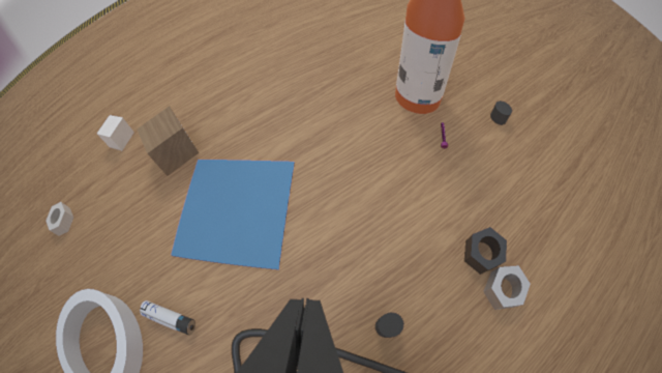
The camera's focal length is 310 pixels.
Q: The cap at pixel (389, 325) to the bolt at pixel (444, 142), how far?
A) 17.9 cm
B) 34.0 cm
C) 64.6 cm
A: A
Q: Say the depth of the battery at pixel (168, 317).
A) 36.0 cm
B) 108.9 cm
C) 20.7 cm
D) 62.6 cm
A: C
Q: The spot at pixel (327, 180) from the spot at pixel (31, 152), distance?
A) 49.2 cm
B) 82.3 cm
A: A
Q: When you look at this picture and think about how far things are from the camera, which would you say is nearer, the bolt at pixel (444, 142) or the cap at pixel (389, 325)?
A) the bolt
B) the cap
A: B
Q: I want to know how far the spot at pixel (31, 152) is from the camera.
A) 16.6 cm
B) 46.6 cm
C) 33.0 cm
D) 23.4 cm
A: C
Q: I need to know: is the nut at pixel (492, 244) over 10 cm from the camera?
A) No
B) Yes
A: B
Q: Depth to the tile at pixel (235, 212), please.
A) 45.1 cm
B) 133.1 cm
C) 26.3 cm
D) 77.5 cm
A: C
